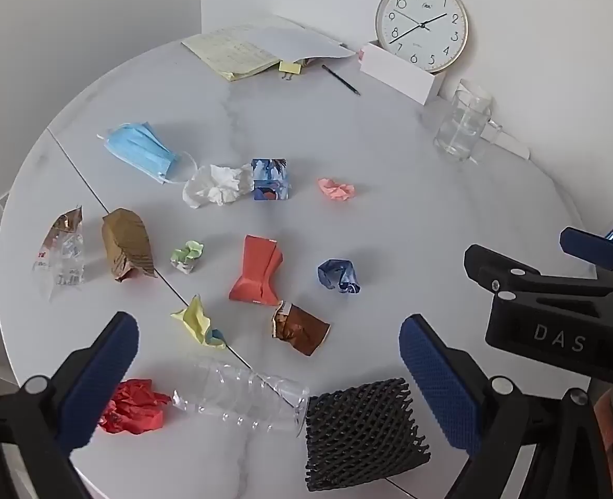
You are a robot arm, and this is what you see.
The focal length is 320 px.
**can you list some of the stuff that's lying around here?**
there's a face mask, a crumpled tissue, several wrappers and paper scraps, a clear plastic bottle, a black mesh piece, a clock, a glass mug, a pencil and some papers.

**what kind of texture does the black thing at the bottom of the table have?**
it has an open, net-like mesh texture full of small holes.

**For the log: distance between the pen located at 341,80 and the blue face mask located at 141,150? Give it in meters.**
around 0.489 m

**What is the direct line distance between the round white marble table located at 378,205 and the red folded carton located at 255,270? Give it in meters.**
around 0.222 m

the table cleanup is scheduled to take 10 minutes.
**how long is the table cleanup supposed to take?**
it's supposed to take 10 minutes.

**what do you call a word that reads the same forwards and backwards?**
it's called a palindrome, like "level".

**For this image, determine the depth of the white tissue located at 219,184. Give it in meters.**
around 0.427 m

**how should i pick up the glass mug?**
gently, with a steady grip

